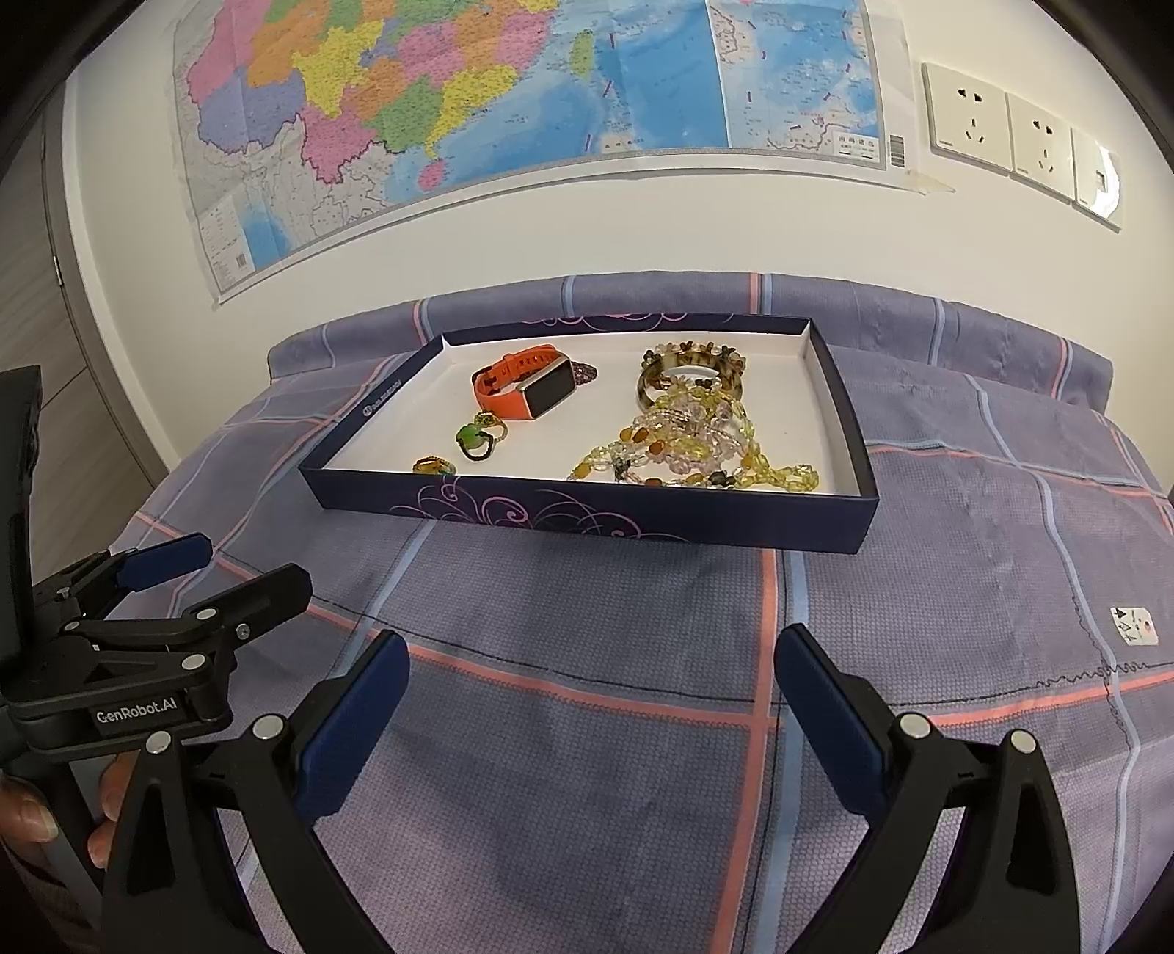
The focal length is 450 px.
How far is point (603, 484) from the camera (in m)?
0.17
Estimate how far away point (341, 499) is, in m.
0.23
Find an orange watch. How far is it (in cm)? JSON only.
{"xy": [540, 372], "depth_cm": 26.4}
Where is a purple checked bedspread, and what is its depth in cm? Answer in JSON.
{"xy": [588, 773], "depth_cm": 12.2}
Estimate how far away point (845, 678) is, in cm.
7.1
